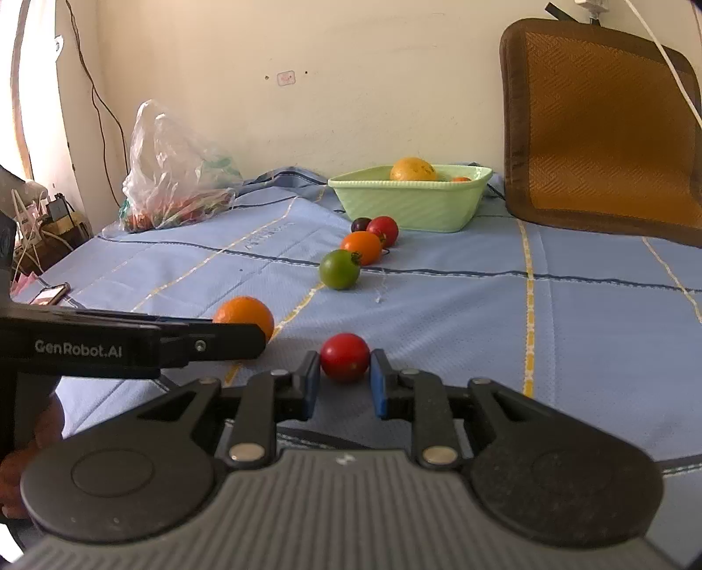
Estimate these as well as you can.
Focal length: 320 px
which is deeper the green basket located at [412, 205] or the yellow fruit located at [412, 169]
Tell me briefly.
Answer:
Probably the yellow fruit.
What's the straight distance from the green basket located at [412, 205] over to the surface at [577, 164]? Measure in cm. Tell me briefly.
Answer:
Estimated: 28.6 centimetres.
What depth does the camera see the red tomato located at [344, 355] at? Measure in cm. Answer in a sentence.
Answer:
Its depth is about 14.2 centimetres.
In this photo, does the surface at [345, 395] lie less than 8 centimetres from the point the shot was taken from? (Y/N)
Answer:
N
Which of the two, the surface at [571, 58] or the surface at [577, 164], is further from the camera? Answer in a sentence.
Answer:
The surface at [577, 164] is further away.
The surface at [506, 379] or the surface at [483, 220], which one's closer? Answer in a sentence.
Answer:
It looks like the surface at [506, 379] is nearer.
